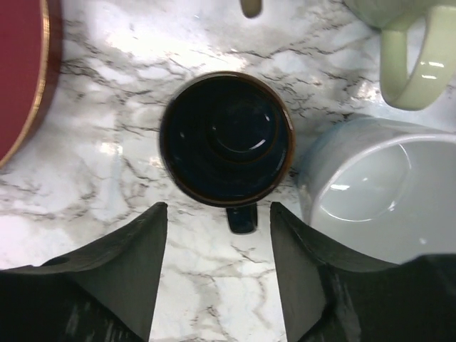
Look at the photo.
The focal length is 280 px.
### Interpolating halfway from the white mug seen at x=370, y=192 toward the dark blue mug seen at x=226, y=139, is the new point to the right or left of where you started?
a: left
b: right
a

### In a horizontally flipped copy of this image, which side of the dark blue mug seen at x=226, y=139 would the white mug seen at x=370, y=192 be on, right or left?
a: right
b: left
b

